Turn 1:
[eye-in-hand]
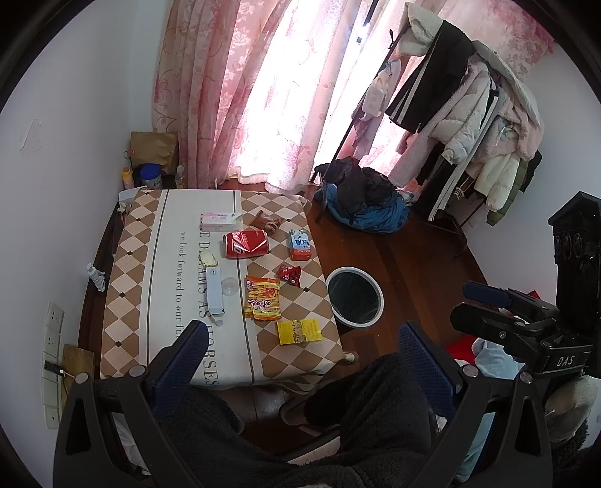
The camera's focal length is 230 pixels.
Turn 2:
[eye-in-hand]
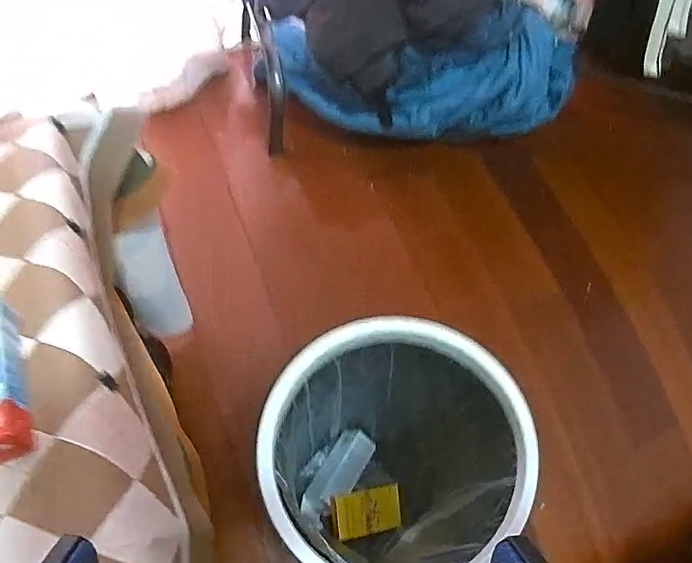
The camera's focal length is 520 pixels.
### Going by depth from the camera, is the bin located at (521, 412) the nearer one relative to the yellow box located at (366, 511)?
Yes.

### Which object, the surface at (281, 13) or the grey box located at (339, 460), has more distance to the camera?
The surface at (281, 13).

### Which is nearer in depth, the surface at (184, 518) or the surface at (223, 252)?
The surface at (184, 518).

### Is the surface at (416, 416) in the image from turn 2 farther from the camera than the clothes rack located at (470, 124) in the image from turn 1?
No.

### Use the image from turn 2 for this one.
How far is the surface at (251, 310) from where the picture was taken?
~29.6 in.

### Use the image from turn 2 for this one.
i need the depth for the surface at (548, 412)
~28.8 in.

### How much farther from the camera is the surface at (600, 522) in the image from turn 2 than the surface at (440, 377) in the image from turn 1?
23.1 in.

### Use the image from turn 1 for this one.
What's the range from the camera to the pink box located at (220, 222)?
~22.2 in.

